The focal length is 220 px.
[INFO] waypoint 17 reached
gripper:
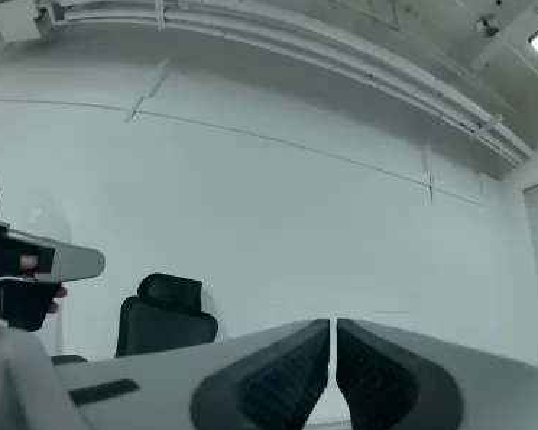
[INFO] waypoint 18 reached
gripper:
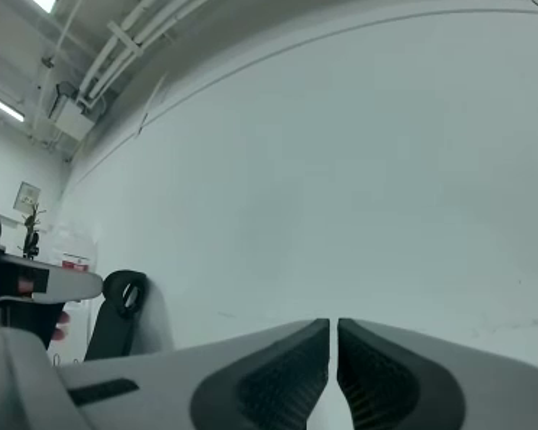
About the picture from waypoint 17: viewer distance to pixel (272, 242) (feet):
4.4
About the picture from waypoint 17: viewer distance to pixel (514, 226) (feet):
4.9
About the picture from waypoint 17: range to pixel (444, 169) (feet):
5.6
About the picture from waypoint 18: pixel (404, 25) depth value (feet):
1.9
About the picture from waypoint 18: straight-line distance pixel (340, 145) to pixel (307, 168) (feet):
0.4
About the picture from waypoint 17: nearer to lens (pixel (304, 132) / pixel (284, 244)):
pixel (284, 244)
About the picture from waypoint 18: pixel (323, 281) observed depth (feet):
1.5
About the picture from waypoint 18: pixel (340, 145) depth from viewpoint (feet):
1.8
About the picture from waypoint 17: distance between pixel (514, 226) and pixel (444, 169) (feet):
4.0
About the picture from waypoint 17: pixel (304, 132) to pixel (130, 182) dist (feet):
4.1
